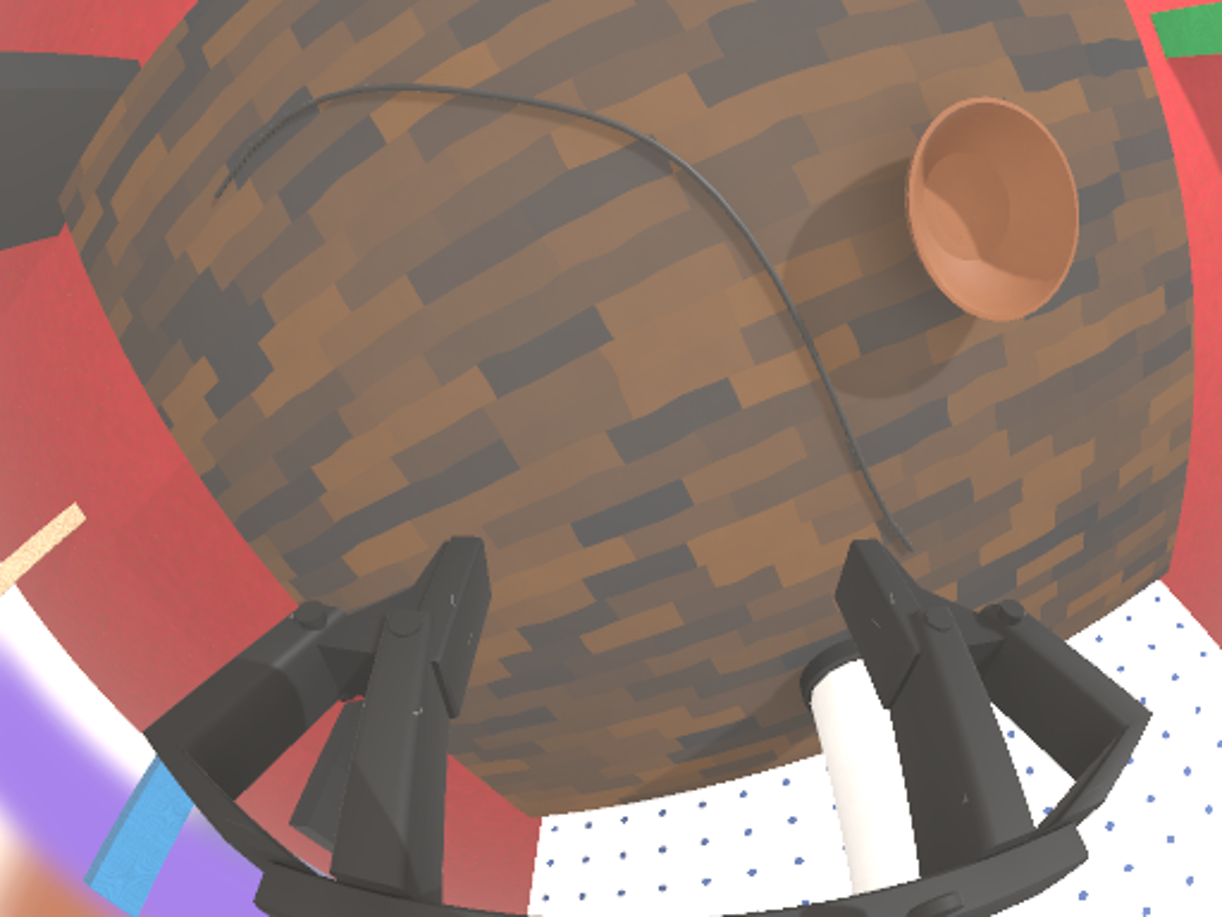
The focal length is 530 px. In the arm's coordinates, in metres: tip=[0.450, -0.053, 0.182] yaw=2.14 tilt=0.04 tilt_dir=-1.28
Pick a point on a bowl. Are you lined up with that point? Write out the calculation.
Bowl: at (991, 208)
Spot straight below the gripper: (650, 313)
Gap right in the image ≈ 0.205 m
Gap up in the image ≈ 0.087 m
Image right, in the arm's axes = (cos(yaw), sin(yaw)) = (cos(2.14), sin(2.14)) = (-0.539, 0.842)
Image up, in the arm's axes = (-sin(yaw), cos(yaw)) = (-0.842, -0.539)
Move = gap right * image right + gap up * image up = 0.205 * (-0.539, 0.842) + 0.087 * (-0.842, -0.539) = (-0.184, 0.126) m
Goal = tip + move = (0.450, -0.053) + (-0.184, 0.126) = (0.266, 0.073) m
Distance to move = sqrt((-0.184)^2 + 0.126^2) = 0.223 m
Lined up (within 0.02 m)? 0.223 >= 0.02, so no
